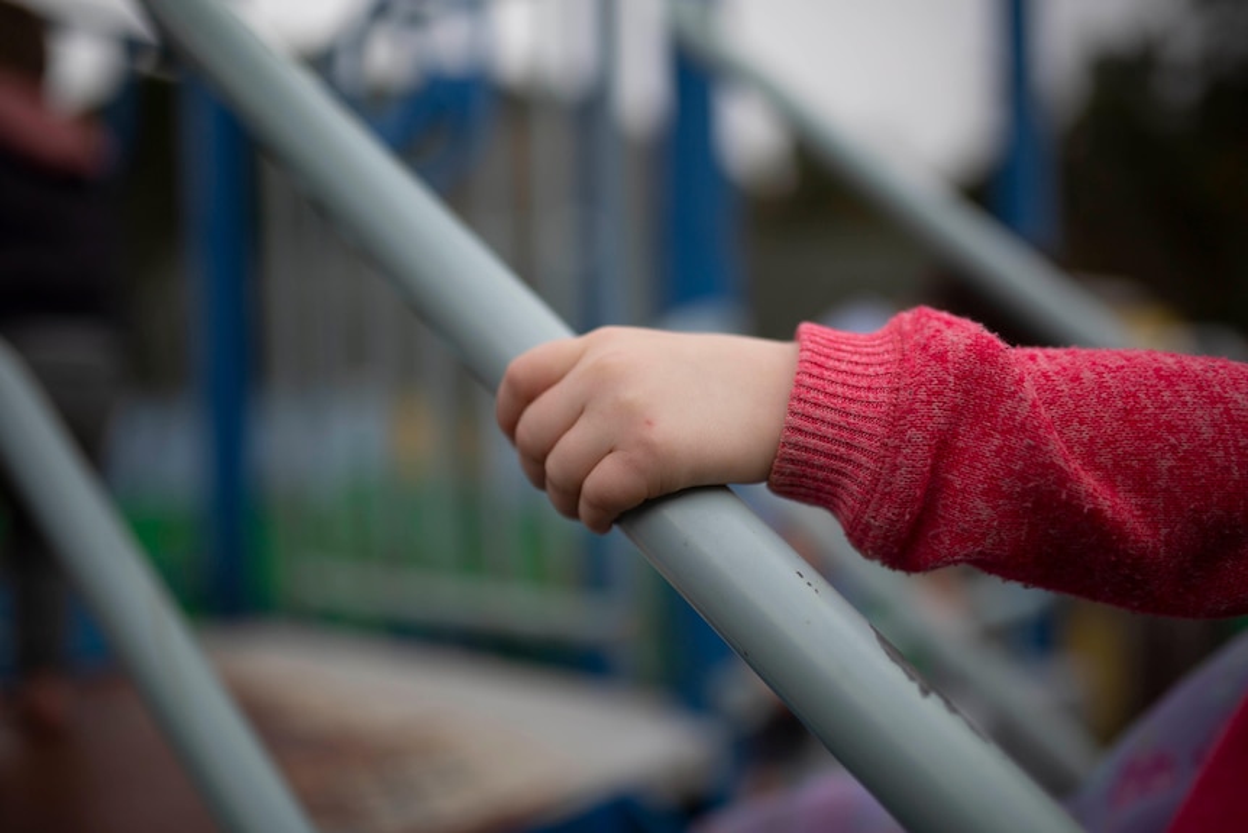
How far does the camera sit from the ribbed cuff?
37.6cm
